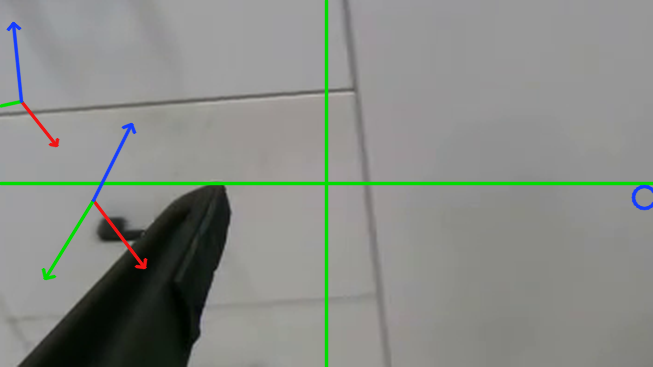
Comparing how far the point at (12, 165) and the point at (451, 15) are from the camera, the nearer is the point at (451, 15).
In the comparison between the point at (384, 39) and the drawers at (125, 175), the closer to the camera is the point at (384, 39).
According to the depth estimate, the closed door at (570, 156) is 50 cm from the camera.
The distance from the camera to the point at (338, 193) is 54 cm.
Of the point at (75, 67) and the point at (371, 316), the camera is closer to the point at (75, 67).
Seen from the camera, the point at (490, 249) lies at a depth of 56 cm.
